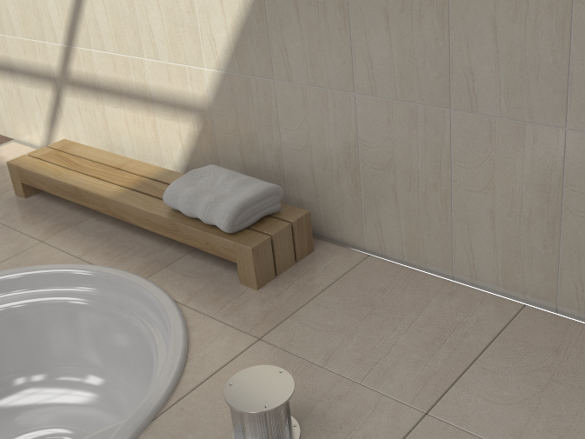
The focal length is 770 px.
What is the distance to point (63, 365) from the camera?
2499 mm

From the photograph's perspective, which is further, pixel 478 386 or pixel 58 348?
pixel 58 348

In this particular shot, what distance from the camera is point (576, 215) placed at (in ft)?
6.02

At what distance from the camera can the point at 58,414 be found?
2440 mm

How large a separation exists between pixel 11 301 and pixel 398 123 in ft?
4.26

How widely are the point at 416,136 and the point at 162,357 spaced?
894 millimetres

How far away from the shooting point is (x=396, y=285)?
2.17 m

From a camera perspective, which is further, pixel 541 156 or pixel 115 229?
pixel 115 229

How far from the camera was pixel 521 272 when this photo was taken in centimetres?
201

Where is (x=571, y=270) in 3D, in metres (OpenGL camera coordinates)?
(0.69, -0.13, -1.91)

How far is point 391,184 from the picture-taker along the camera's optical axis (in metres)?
2.18

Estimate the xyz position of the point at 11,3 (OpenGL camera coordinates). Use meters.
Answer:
(-1.14, 0.88, -3.11)

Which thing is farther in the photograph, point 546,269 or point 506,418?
point 546,269

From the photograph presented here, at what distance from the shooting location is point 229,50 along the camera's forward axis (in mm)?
2388

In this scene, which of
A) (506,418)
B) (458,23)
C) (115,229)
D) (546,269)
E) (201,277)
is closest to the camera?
(506,418)

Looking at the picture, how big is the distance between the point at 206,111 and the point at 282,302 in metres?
0.78

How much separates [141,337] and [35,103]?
1520mm

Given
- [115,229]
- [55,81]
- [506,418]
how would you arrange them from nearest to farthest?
[506,418], [115,229], [55,81]

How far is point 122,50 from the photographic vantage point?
2749 millimetres

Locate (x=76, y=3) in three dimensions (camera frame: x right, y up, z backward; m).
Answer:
(-0.80, 0.80, -2.82)

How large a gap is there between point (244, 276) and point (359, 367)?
1.65 feet

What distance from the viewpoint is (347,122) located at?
7.18 ft

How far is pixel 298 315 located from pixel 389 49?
748 mm
